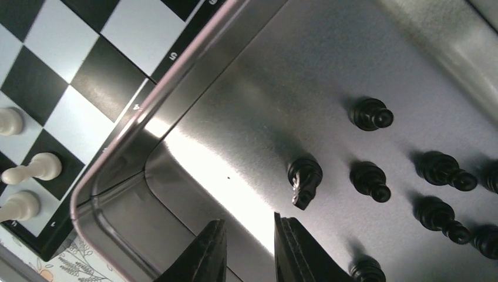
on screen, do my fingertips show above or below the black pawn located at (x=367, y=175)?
In the camera image, the fingertips are below the black pawn located at (x=367, y=175).
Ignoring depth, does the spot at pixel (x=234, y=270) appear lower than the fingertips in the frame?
Yes.
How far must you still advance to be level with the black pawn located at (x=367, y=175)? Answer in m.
0.035m in the pointing direction.
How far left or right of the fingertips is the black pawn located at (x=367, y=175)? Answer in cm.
Something like 5.5cm right.
